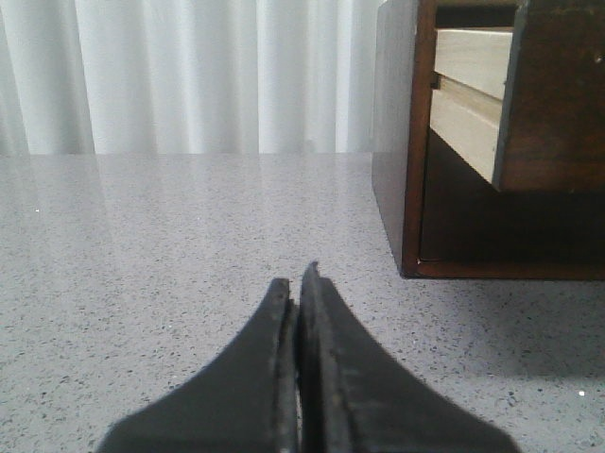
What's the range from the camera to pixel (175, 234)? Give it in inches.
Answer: 17.5 inches
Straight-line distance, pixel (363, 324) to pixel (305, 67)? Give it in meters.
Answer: 0.517 meters
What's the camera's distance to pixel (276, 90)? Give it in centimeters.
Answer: 73.3 centimeters
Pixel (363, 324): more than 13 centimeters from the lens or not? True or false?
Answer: true
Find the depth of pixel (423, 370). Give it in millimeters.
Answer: 252 millimeters
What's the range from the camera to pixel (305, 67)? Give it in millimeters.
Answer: 719 millimeters
